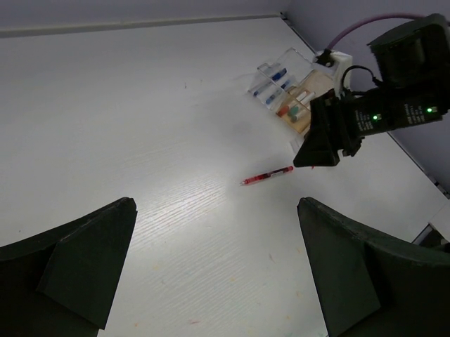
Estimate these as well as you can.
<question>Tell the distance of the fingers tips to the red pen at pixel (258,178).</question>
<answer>357 millimeters.</answer>
